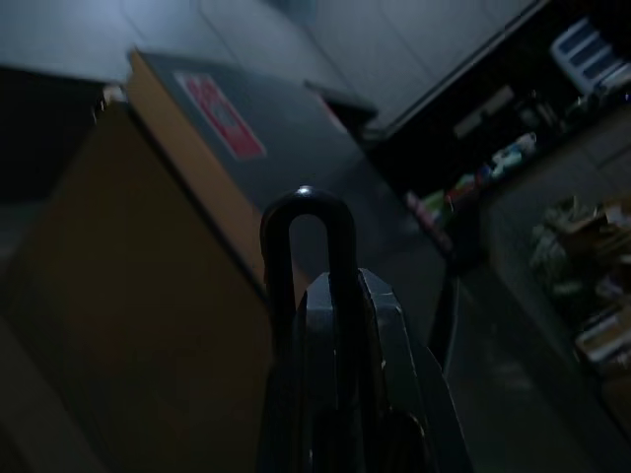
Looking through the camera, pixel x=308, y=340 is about 7.7 centimetres away.
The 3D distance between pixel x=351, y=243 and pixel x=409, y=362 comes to 3.0 centimetres.
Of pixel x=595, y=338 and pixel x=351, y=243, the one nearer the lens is pixel x=351, y=243.
